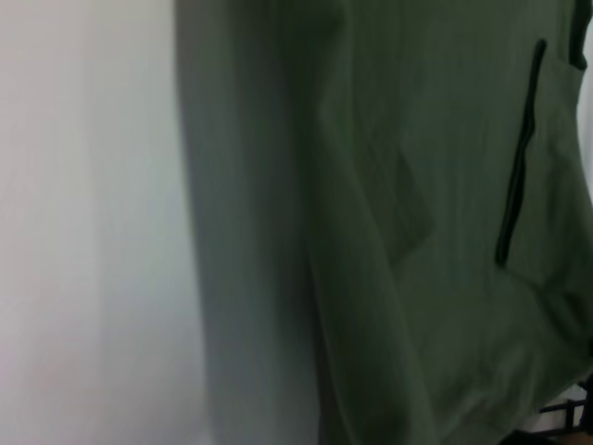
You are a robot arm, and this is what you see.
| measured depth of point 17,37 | 16.4 centimetres |
